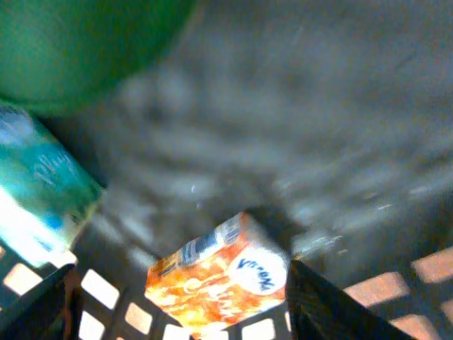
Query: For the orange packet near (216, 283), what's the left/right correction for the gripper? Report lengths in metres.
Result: 0.017 m to the right.
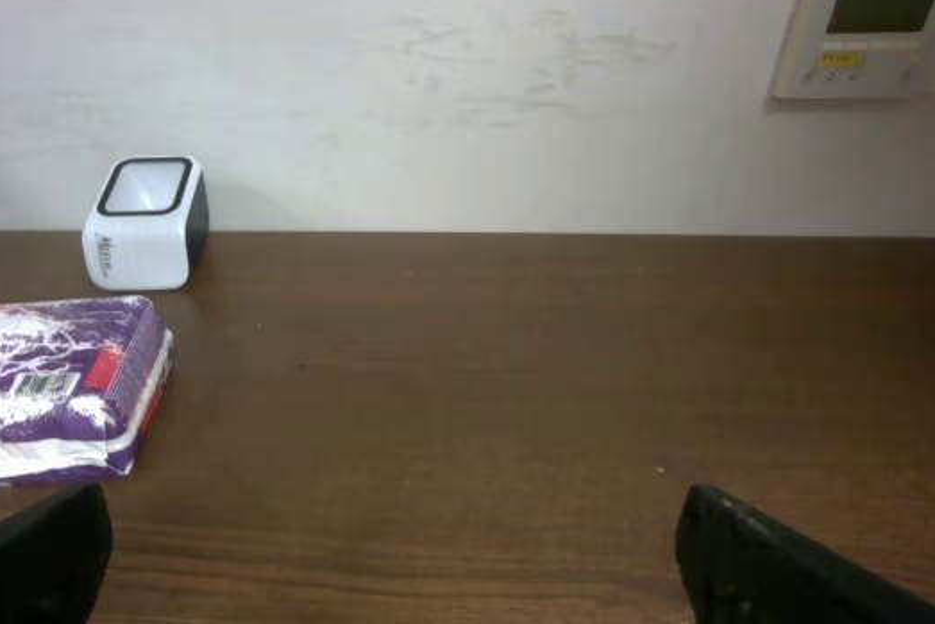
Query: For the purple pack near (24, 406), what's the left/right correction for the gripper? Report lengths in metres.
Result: 0.191 m to the left.
